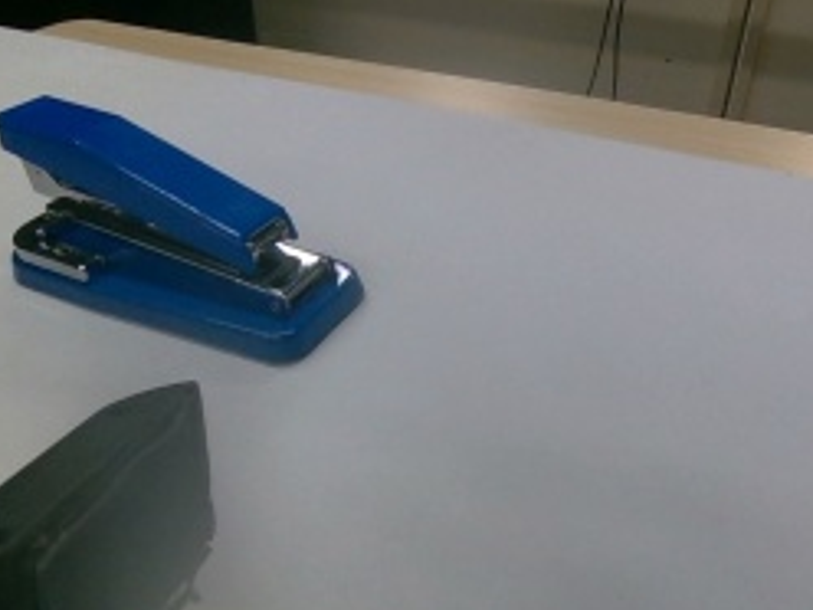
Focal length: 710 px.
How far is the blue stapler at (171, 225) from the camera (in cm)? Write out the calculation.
True size ≈ 5.8 cm
Opposite edges: (140, 320), (193, 159)
Size in the image = √((193 - 140)² + (320 - 159)²) = 169 px
Depth = focal length · true size / size in the image = 710 · 5.8 / 169 = 24.4 cm
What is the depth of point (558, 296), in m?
0.26
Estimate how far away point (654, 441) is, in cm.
20.2
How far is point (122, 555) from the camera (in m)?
0.07
